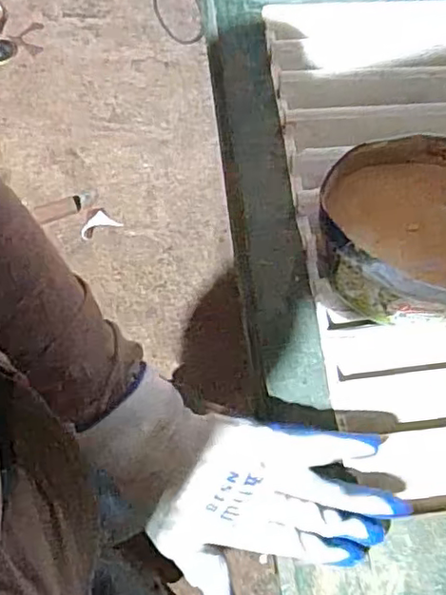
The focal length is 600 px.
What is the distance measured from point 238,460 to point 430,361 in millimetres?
182

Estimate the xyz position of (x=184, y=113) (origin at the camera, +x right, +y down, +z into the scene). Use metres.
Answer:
(-0.102, -0.488, 1.596)

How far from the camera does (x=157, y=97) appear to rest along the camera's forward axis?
63.75 inches

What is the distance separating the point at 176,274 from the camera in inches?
56.34

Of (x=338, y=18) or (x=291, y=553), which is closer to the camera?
(x=291, y=553)

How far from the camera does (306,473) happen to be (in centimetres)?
39.8

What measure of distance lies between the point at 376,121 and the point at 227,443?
32.8 cm

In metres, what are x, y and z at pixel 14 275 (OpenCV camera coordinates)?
(-0.119, -0.013, 0.345)

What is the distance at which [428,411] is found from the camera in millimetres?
453

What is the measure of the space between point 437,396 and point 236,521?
0.188 metres

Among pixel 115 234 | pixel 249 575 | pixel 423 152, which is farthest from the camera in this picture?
pixel 115 234

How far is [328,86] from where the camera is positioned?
0.552m

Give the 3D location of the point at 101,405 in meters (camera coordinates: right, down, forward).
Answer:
(-0.072, 0.065, 0.358)

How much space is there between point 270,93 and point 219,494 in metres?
0.361

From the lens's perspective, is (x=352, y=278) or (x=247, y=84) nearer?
(x=352, y=278)

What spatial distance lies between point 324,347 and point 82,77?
1421 millimetres

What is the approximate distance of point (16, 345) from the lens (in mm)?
358

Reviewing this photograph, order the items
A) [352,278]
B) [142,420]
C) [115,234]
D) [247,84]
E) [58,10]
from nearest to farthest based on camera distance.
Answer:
[142,420], [352,278], [247,84], [115,234], [58,10]

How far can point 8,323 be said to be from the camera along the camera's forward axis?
355mm

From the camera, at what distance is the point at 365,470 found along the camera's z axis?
1.397 ft

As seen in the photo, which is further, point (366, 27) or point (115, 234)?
point (115, 234)

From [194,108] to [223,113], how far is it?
1.084 m

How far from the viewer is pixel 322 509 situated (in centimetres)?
39.4
